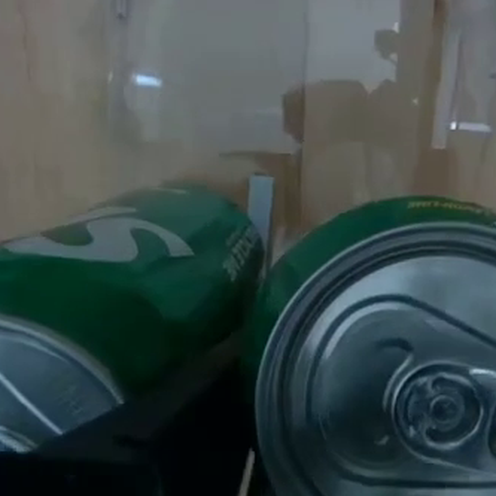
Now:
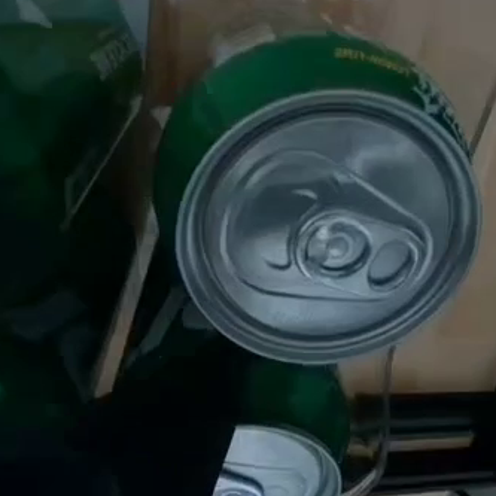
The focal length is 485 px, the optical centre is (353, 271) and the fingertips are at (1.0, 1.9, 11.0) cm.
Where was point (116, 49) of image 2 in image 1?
[242, 248]
